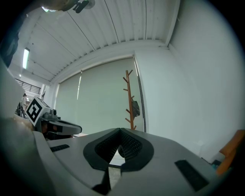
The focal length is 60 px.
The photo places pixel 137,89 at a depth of 1.18 m.
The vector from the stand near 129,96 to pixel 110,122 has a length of 0.78 m.
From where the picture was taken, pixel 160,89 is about 0.86 m away.
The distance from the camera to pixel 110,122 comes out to 1.14 m.
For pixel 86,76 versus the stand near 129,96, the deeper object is pixel 86,76.
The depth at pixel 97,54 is 1.30 m.
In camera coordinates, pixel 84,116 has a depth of 1.29 m.
